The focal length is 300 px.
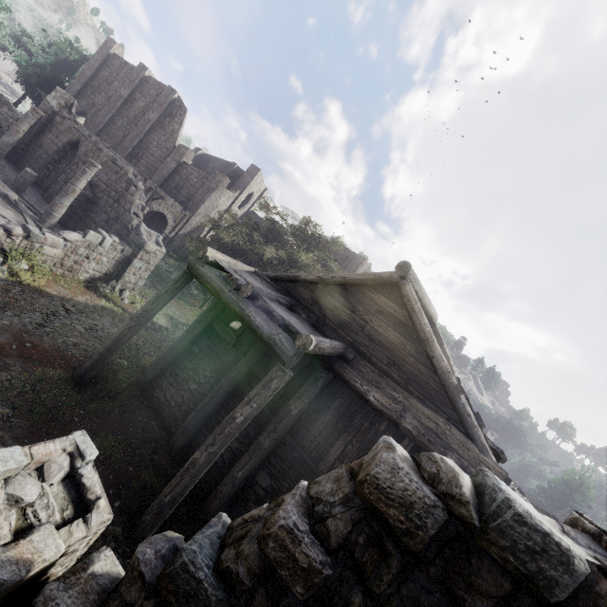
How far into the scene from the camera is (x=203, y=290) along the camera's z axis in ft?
92.3

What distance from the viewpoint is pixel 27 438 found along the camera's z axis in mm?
6484

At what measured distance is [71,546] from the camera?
3729mm

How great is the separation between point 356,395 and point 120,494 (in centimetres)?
593

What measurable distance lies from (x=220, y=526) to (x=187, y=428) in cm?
633

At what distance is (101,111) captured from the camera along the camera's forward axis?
32.4m

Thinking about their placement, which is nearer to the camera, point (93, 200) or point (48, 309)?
point (48, 309)

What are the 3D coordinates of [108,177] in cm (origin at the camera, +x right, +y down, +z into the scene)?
(-1121, -723, 1745)

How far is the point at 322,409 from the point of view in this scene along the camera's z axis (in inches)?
324

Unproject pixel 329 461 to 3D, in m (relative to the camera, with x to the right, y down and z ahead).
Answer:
(0.65, 3.93, 7.56)

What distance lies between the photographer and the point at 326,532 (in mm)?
2709

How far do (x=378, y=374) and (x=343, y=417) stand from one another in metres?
1.47

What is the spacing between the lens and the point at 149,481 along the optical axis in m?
7.59

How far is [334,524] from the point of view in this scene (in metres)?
2.71

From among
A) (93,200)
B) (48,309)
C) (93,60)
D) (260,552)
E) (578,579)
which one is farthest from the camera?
(93,60)

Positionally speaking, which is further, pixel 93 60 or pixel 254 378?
pixel 93 60

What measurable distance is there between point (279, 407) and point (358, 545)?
6185 millimetres

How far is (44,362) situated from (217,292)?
5.37m

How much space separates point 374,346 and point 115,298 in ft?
41.9

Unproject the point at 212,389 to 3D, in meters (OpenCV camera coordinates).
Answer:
(-2.77, 2.63, 9.29)

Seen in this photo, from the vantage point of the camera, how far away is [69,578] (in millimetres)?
3289

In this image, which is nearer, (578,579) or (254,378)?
(578,579)

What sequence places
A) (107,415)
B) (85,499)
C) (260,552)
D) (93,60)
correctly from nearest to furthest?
(260,552) < (85,499) < (107,415) < (93,60)
